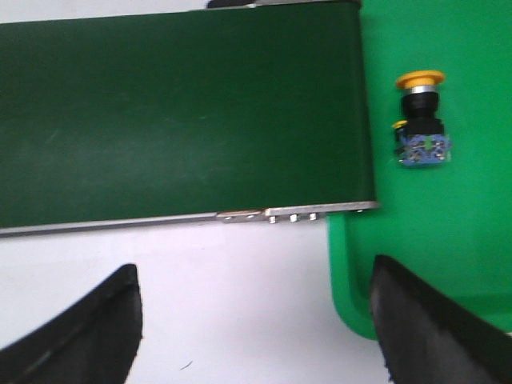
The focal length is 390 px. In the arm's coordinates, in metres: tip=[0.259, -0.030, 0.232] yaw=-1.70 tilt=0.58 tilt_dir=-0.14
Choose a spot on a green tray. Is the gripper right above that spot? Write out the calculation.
Green tray: pixel (443, 222)
Spot straight below the gripper: (261, 279)
Offset right in the picture ≈ 0.155 m
Offset up in the picture ≈ 0.044 m
Picture right, in the arm's axes = (cos(yaw), sin(yaw)) = (cos(-1.70), sin(-1.70)) = (-0.129, -0.992)
Picture up, in the arm's axes = (-sin(yaw), cos(yaw)) = (0.992, -0.129)
Move = offset right · picture right + offset up · picture up = 0.155 · (-0.129, -0.992) + 0.044 · (0.992, -0.129) = (0.024, -0.159) m
Target = tip + move = (0.259, -0.030) + (0.024, -0.159) = (0.283, -0.189) m
Length of the move = √(0.024² + (-0.159)²) = 0.161 m
Lined up (within 0.02 m)? 0.161 ≥ 0.02, so no
